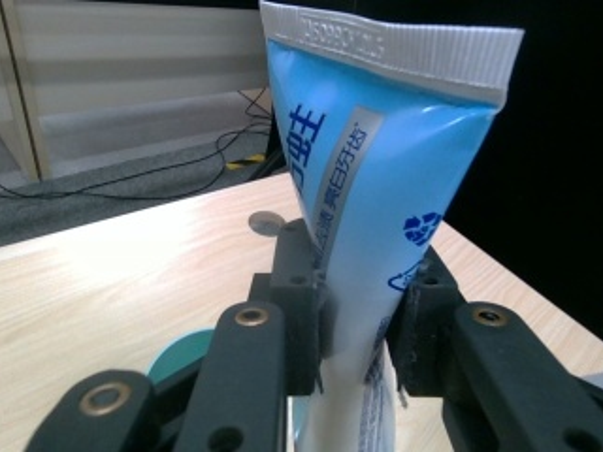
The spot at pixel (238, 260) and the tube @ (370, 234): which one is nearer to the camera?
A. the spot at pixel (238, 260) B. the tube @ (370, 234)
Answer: B
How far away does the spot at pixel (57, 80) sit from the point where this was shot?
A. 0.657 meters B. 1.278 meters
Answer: B
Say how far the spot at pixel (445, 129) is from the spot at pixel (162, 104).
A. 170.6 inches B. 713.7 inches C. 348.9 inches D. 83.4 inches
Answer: D
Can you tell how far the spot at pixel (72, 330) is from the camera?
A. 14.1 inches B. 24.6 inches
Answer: A
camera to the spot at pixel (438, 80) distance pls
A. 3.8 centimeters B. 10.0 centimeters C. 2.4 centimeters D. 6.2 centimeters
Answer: D
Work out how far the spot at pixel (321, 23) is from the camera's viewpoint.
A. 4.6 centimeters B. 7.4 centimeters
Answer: B
